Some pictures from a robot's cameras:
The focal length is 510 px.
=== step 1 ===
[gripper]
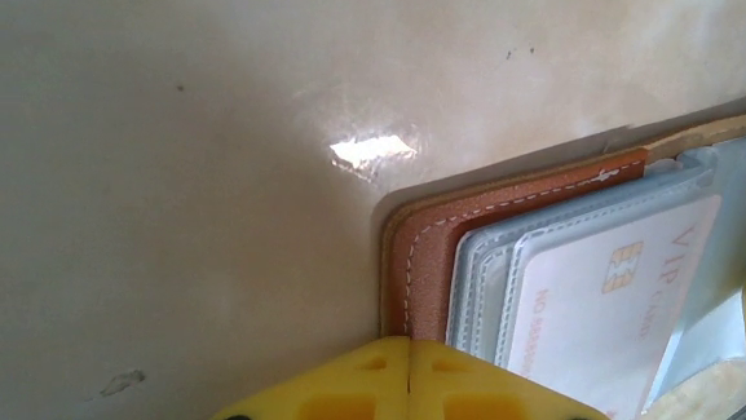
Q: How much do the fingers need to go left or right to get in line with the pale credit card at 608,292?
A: Right: 4.1 cm.
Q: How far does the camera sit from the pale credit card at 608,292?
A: 10.5 cm.
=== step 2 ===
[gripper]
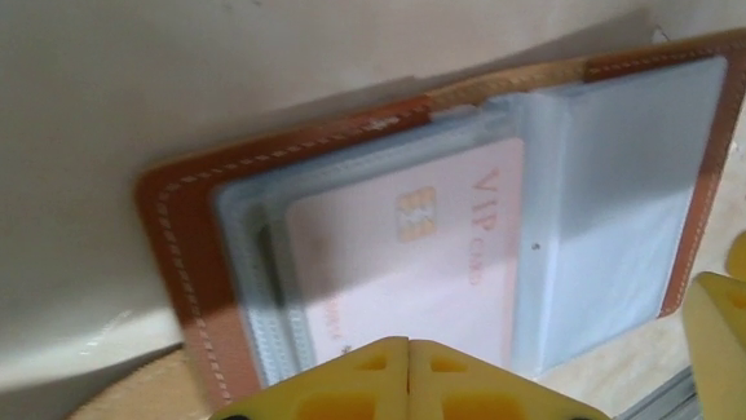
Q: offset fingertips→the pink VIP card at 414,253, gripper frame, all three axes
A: Right: 0.1 cm, then up: 0.9 cm, then forward: 2.3 cm.
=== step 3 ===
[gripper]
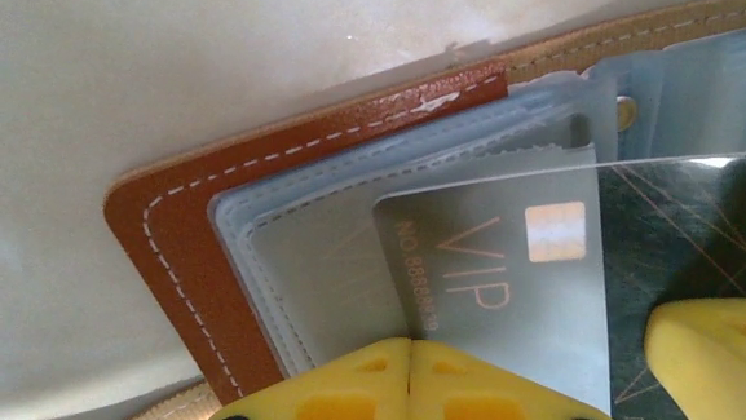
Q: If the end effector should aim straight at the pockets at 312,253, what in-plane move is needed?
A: Left: 1.4 cm, then up: 3.0 cm.
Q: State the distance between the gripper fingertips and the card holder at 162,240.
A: 5.0 cm.
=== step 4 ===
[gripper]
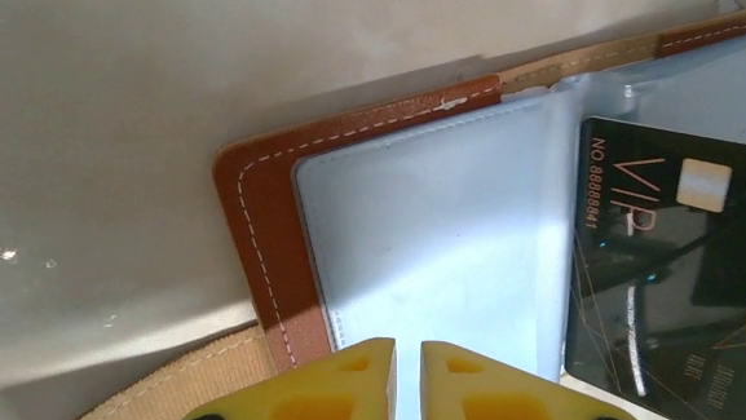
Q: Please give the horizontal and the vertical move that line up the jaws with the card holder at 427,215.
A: Right: 0.4 cm, then up: 2.0 cm.
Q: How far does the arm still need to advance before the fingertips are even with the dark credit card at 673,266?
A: 2.3 cm.
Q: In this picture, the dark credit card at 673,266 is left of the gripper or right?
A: Right.
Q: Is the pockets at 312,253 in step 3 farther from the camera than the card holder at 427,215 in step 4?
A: No.
